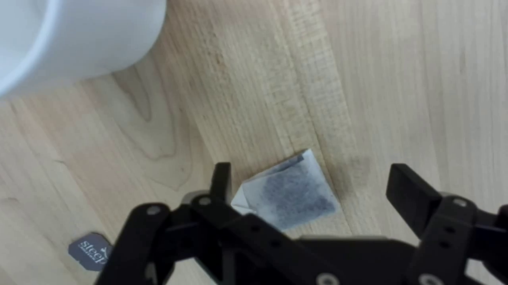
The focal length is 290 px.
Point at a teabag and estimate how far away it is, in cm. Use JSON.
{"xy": [295, 194], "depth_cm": 17.1}
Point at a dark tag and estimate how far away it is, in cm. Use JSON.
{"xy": [91, 251], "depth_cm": 19.6}
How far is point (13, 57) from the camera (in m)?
0.10
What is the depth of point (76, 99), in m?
0.16
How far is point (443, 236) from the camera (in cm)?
8.9
